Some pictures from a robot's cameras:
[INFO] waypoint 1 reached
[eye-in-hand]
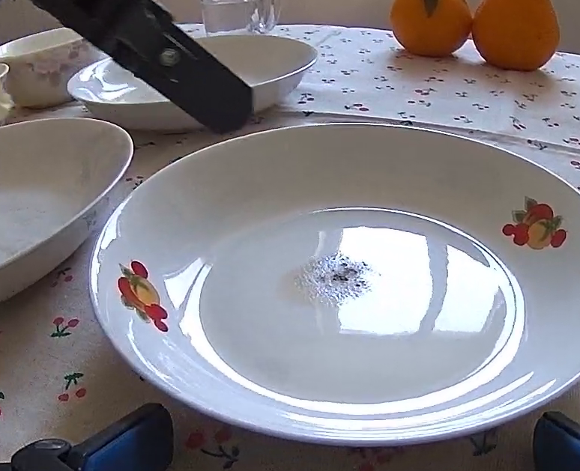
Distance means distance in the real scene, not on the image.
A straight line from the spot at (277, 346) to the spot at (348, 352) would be 0.9 in long.
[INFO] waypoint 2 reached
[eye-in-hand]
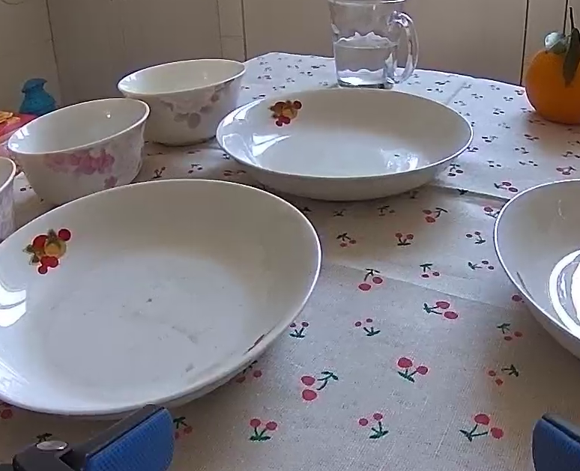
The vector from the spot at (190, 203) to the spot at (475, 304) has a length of 6.6 in.
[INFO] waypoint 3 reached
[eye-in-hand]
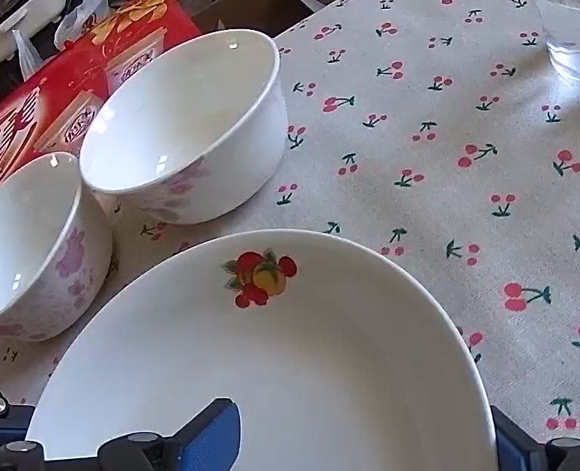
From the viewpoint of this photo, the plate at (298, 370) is 6.5 in away.
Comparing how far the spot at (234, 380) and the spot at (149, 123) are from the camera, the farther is the spot at (149, 123).
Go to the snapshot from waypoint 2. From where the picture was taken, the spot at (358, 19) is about 20.4 in away.
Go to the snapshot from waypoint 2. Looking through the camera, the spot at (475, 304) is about 10.4 in away.
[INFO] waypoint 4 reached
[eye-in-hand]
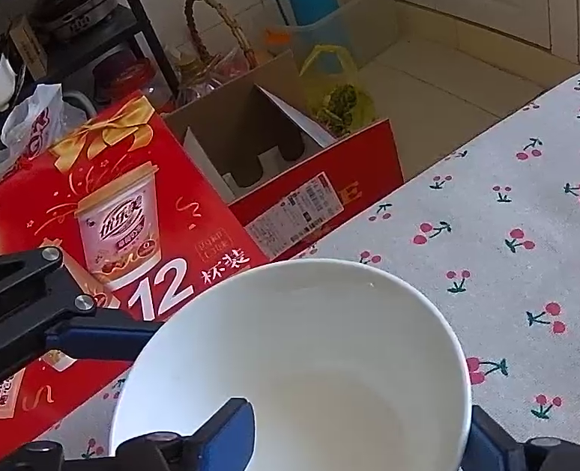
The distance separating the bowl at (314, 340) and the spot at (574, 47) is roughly 45.5 in.
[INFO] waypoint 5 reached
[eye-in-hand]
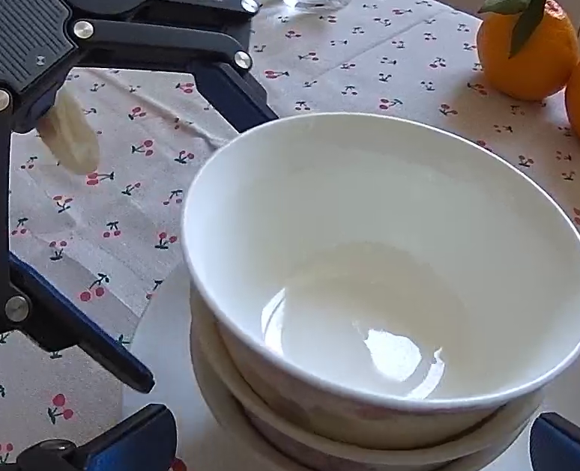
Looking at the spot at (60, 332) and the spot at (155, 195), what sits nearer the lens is the spot at (60, 332).
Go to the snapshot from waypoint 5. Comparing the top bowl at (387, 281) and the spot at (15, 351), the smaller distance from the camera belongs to the top bowl at (387, 281).
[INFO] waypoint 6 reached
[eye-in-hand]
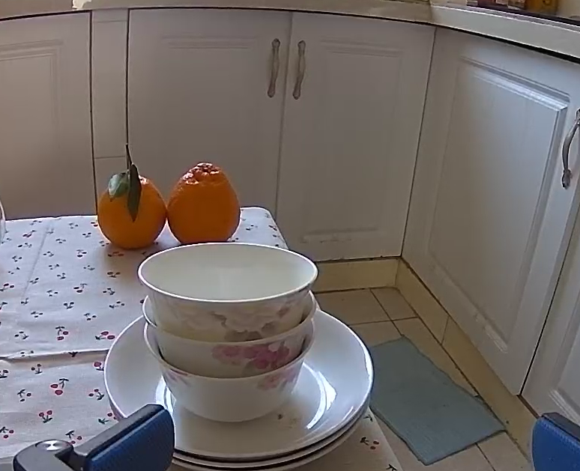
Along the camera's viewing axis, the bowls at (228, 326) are 11.7 in out.
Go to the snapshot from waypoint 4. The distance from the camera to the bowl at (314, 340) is 6.7 in.
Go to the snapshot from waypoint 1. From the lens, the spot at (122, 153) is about 10.2 in away.
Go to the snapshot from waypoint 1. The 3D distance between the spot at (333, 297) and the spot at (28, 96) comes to 13.8 in.
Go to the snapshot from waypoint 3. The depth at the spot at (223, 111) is 11.9 in.
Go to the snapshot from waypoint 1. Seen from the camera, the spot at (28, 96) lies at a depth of 16.5 in.
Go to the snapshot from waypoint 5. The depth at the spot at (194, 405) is 7.7 in.
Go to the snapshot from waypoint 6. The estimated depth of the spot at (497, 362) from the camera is 44.1 in.
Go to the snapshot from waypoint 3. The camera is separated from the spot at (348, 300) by 6.2 in.
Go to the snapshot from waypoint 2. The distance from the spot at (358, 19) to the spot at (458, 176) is 8.8 in.
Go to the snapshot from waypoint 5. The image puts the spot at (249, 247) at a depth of 5.8 in.
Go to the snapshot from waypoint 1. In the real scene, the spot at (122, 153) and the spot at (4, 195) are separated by 3.4 in, point to point.
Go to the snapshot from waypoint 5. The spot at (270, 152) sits 6.1 in from the camera.
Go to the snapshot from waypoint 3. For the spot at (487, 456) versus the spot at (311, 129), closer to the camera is the spot at (487, 456).
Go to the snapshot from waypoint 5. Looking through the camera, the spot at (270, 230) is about 6.1 in away.
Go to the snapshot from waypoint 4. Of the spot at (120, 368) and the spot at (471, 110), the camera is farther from the spot at (471, 110).
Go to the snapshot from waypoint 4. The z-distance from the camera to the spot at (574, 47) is 41.4 in.
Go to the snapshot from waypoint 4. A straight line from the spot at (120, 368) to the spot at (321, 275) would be 6.8 in long.
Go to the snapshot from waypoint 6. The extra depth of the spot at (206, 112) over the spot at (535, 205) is 12.9 in.
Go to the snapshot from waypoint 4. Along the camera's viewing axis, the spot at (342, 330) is 6.6 in out.
